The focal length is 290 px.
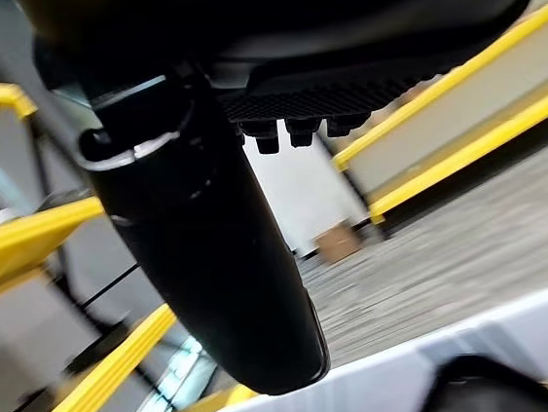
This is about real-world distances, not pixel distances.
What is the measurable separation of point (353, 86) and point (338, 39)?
15 mm

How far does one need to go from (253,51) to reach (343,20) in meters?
0.01

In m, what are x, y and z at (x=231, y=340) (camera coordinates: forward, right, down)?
(0.078, -0.012, 0.036)

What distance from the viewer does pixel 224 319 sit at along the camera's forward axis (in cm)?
7.4

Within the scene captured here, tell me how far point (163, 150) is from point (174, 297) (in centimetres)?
3.6

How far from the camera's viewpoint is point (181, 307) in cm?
7.1

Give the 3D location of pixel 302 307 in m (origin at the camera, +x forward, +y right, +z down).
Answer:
(0.086, 0.008, 0.030)

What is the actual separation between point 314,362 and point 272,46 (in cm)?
9.0

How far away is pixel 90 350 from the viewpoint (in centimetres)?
72.7

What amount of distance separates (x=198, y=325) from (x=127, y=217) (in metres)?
0.03

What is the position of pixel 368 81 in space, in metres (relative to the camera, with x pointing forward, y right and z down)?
(0.061, 0.019, -0.025)

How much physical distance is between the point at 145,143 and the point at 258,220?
29mm

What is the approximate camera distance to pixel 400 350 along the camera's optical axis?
246mm

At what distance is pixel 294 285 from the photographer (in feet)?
0.27

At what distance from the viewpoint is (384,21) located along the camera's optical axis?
4.7 centimetres

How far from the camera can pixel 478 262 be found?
0.95m

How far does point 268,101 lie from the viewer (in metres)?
0.07

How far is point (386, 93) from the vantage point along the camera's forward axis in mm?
67
